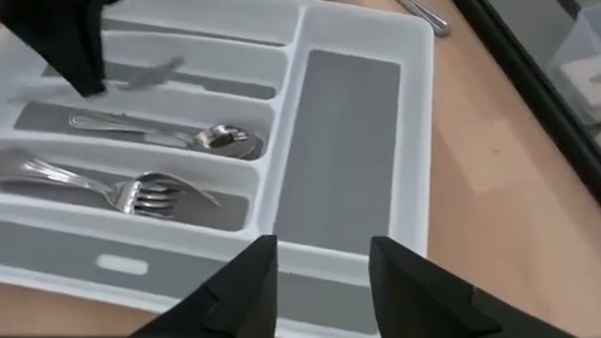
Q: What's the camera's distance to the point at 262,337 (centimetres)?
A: 7.7
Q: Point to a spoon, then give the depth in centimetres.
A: 216,137, 35.9cm
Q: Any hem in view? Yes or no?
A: No
